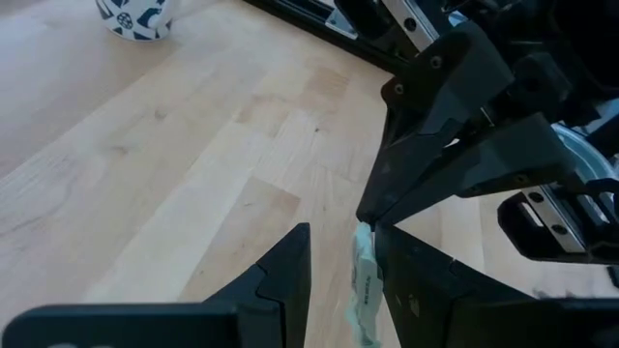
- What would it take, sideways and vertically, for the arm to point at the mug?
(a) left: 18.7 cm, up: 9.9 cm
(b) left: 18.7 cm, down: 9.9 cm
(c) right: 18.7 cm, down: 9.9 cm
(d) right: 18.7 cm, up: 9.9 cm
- (a)
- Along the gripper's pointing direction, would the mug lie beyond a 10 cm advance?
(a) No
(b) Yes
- (b)
